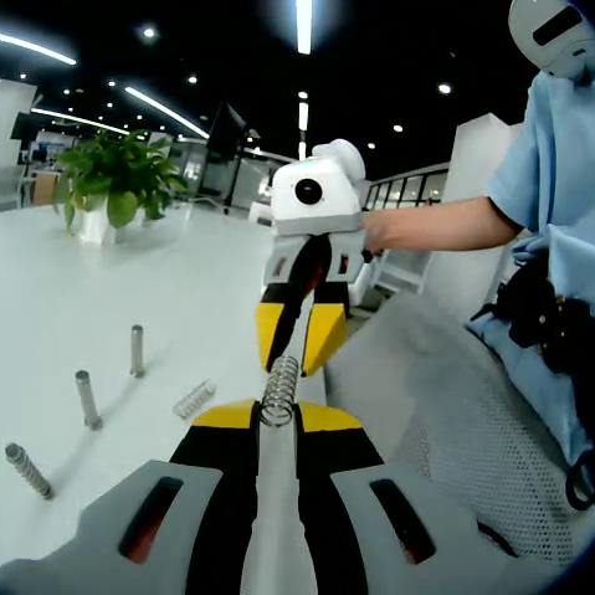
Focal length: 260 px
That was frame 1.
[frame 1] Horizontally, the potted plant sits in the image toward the left.
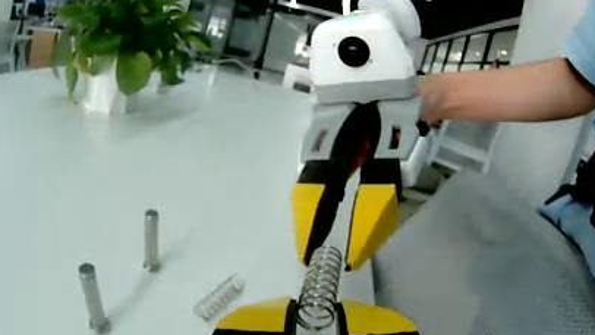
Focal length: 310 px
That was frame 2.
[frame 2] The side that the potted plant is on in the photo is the left.
